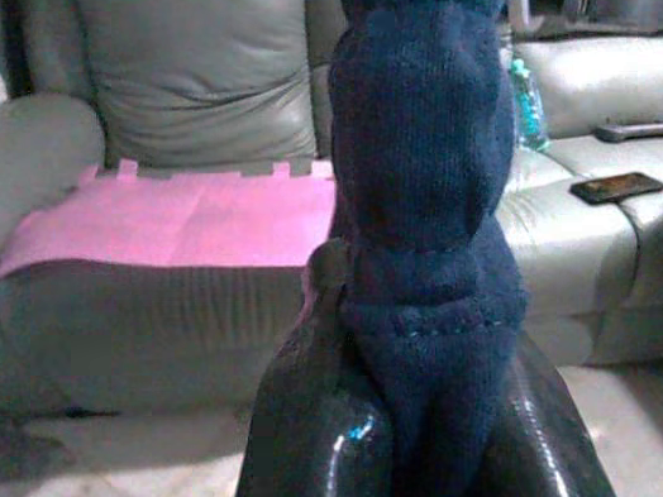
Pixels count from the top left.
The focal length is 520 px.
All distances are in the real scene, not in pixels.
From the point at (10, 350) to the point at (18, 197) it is 26.6 cm.
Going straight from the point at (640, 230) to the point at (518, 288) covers 97.2 cm.
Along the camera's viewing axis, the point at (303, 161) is 120.4 cm out.
